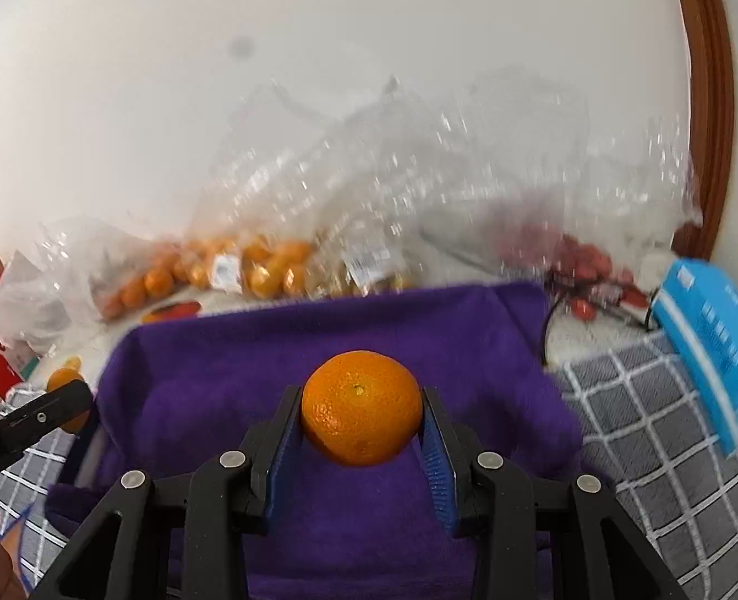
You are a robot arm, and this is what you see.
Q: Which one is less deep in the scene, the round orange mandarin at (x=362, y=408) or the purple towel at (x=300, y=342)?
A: round orange mandarin
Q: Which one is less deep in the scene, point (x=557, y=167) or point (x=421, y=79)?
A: point (x=557, y=167)
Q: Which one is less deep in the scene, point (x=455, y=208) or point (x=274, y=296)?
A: point (x=455, y=208)
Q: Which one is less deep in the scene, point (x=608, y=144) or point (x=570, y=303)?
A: point (x=570, y=303)
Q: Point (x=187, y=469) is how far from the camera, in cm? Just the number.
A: 18.5
